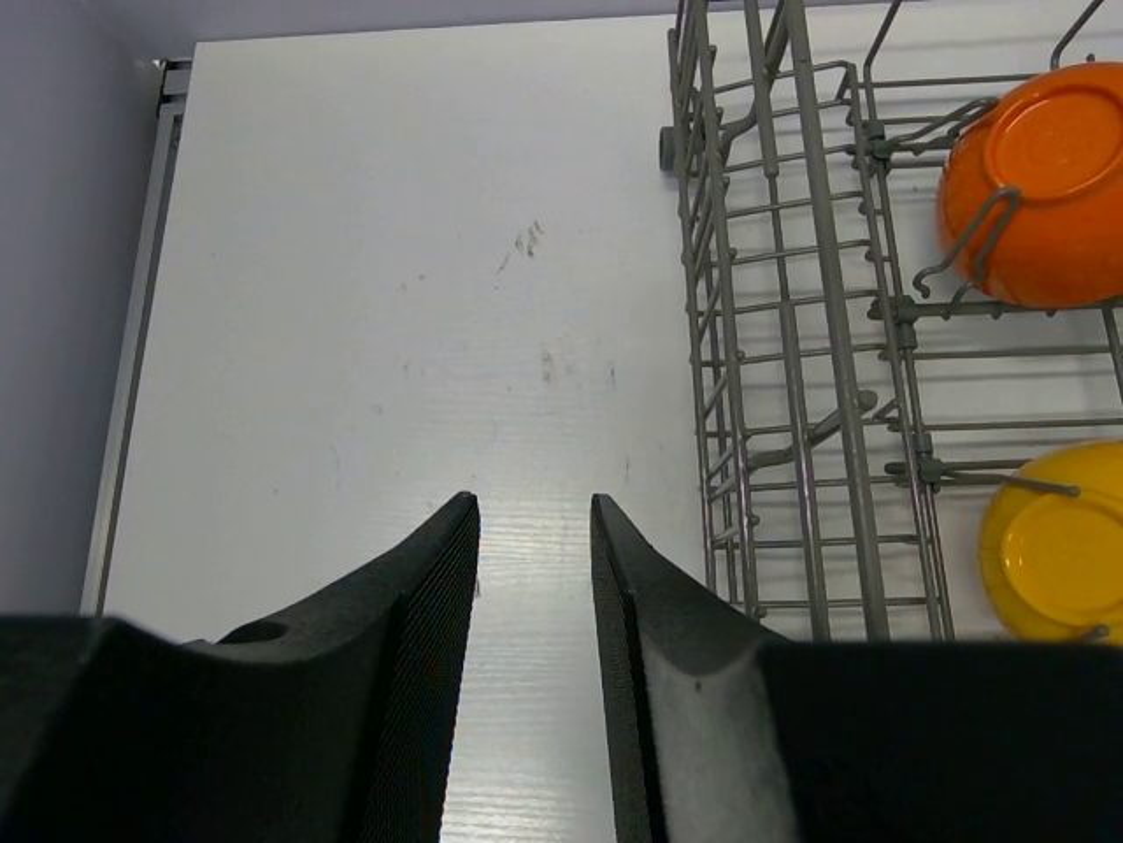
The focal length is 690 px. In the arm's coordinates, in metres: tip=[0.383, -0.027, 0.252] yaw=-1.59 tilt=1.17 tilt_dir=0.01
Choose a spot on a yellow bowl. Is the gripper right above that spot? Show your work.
Yellow bowl: pixel (1050, 548)
Spot straight below the gripper: (574, 584)
Gap right in the image: about 0.194 m
Gap up in the image: about 0.008 m
Image right, in the arm's axes = (cos(yaw), sin(yaw)) = (cos(-1.59), sin(-1.59)) = (-0.019, -1.000)
Image up, in the arm's axes = (-sin(yaw), cos(yaw)) = (1.000, -0.019)
Move = gap right * image right + gap up * image up = 0.194 * (-0.019, -1.000) + 0.008 * (1.000, -0.019) = (0.004, -0.194) m
Target = tip + move = (0.383, -0.027) + (0.004, -0.194) = (0.387, -0.221) m
Distance to move = sqrt(0.004^2 + (-0.194)^2) = 0.194 m
Lined up (within 0.02 m)? 0.194 >= 0.02, so no
